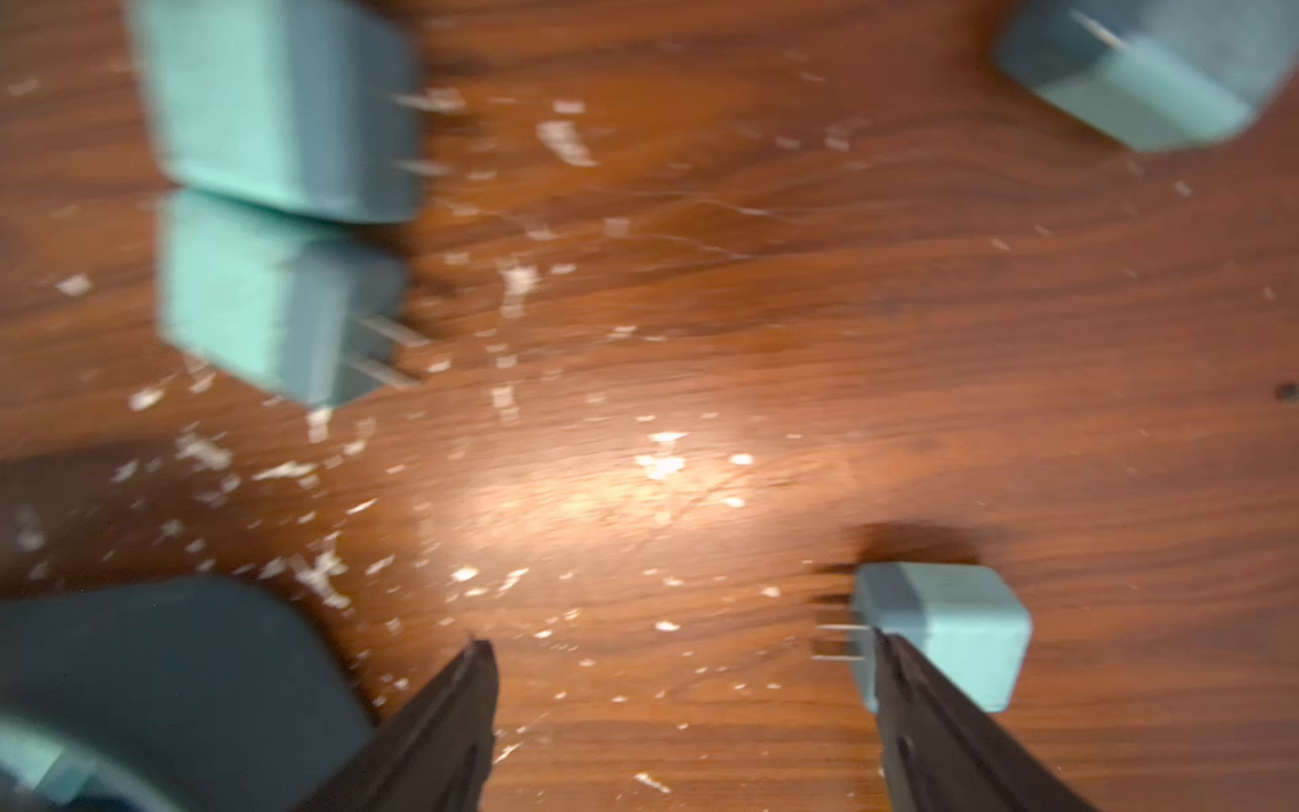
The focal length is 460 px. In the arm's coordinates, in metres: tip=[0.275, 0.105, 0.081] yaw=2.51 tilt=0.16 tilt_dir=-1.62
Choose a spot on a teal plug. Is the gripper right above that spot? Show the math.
Teal plug: pixel (277, 300)
Spot straight below the gripper: (683, 496)
Error right in the image ≈ -0.104 m
Error up in the image ≈ 0.065 m
Image right, in the arm's axes = (cos(yaw), sin(yaw)) = (cos(2.51), sin(2.51)) = (-0.807, 0.590)
Image up, in the arm's axes = (-sin(yaw), cos(yaw)) = (-0.590, -0.807)
Move = error right × image right + error up × image up = -0.104 × (-0.807, 0.590) + 0.065 × (-0.590, -0.807) = (0.046, -0.114) m
Target = tip + move = (0.275, 0.105) + (0.046, -0.114) = (0.321, -0.009) m
Distance to move = √(0.046² + (-0.114)²) = 0.123 m
Lined up (within 0.02 m)? 0.123 ≥ 0.02, so no
